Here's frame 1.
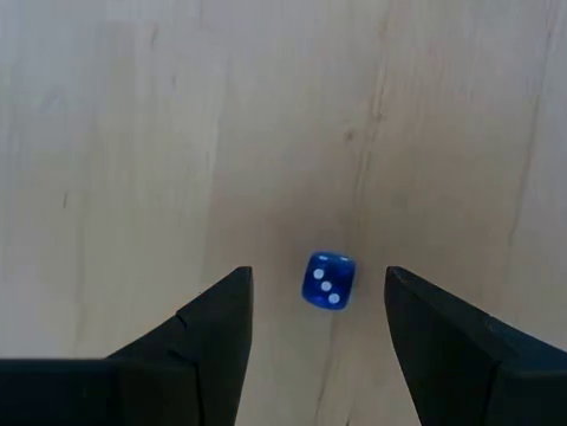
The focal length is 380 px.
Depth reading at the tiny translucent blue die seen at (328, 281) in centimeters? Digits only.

12.1

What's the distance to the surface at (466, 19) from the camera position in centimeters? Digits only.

11.2

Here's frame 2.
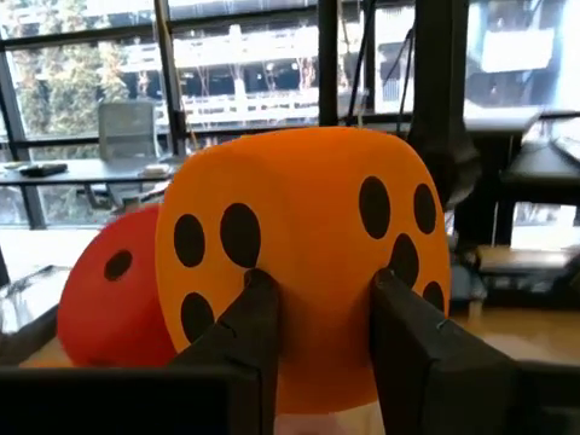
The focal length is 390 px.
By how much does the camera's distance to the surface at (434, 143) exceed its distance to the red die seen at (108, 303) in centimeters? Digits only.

20.3

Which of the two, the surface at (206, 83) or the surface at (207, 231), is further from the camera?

surface at (206, 83)

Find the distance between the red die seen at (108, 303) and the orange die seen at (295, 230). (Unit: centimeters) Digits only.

12.7

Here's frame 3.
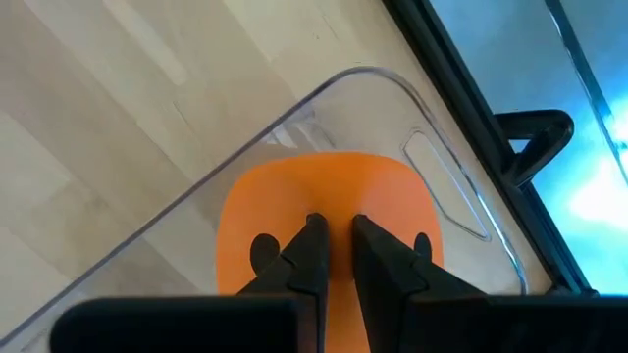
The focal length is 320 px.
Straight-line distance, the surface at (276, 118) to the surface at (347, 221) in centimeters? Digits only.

14.0

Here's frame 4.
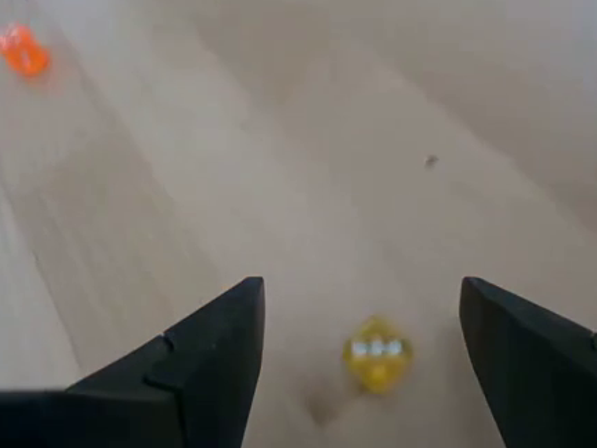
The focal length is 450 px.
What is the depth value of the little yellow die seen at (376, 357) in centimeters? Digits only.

11.6

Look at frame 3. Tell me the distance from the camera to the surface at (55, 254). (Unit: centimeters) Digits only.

19.8

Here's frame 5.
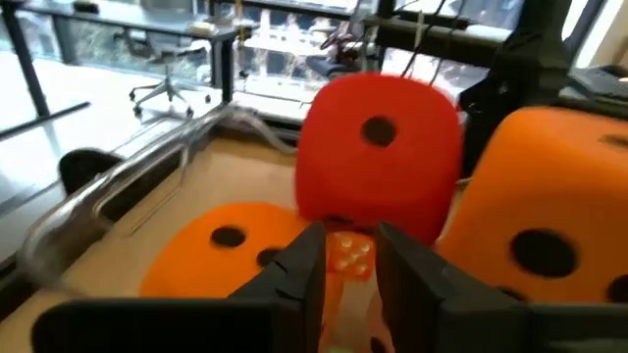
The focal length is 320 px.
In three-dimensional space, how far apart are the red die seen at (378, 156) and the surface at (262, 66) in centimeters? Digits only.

313.6

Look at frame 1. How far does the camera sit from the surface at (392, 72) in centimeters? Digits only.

11.6

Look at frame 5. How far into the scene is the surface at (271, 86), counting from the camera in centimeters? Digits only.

306.5

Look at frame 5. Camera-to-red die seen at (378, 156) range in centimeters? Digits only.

15.6

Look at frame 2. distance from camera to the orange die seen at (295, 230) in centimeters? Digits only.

9.4

